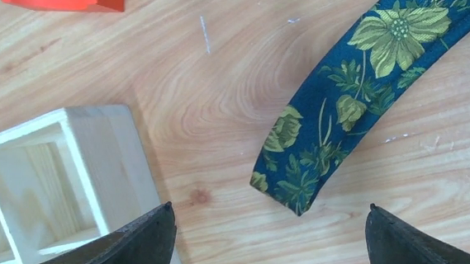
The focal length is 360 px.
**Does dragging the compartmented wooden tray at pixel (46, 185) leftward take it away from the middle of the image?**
yes

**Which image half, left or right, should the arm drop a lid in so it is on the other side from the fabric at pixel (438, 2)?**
left

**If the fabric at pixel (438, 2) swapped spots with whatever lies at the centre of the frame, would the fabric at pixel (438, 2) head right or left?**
left

